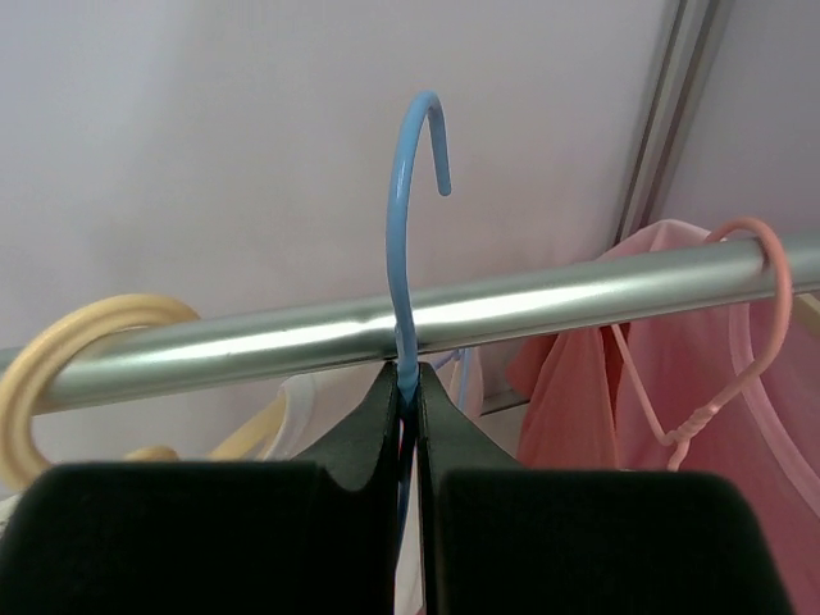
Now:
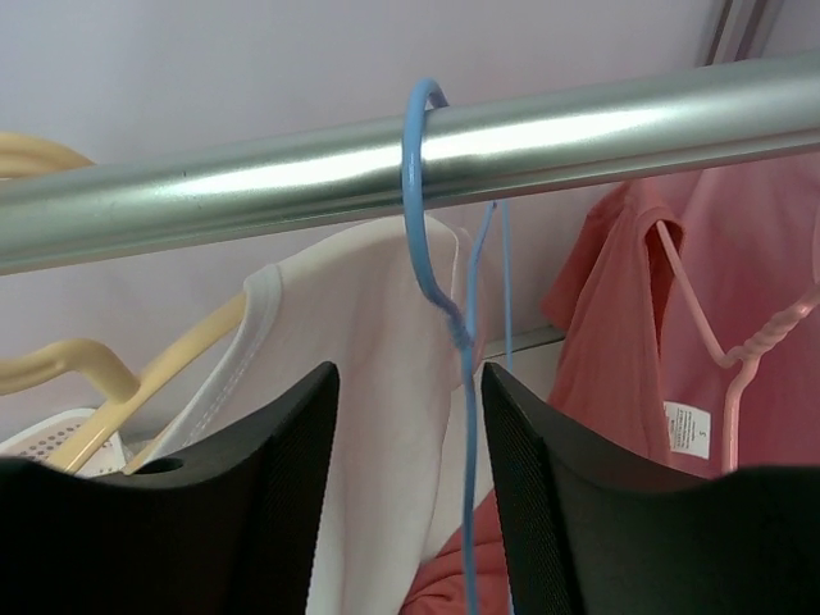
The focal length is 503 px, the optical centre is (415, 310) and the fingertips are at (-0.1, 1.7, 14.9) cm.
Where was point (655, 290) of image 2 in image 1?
[609, 371]
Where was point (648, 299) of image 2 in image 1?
[604, 377]
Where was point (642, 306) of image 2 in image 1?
[601, 386]
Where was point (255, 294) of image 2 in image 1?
[293, 396]
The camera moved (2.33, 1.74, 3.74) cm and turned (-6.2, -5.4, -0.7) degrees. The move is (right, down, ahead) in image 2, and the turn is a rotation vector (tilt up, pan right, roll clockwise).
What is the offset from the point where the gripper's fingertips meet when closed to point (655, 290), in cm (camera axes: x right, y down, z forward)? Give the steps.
In image 1: (609, 371)
Lens distortion: small
Without the rotation = (609, 371) rotated by (6.2, 5.4, 0.7) degrees = (663, 320)
Parallax in y = 320 - 290 = 30 px
Pixels from centre = 320 - 310 = 10 px
Depth = (focal length * move down - pixels from centre * move ahead) / parallax = (503 * 1.74 - 10 * 3.74) / 30 = (875.22 - 37.4) / 30 = 837.82 / 30 = 27.9 cm
Right of the camera = (x - centre x) * depth / focal length = (655 - 415) * 27.9 / 503 = 13.3 cm
Down from the camera = (y - centre y) * depth / focal length = (290 - 310) * 27.9 / 503 = -1.1 cm
Offset = (right, down, depth) - fingertips = (13.3, -1.1, 27.9) - (-0.1, 1.7, 14.9) = (13.4, -2.8, 13.0) cm
Between the fingers? no
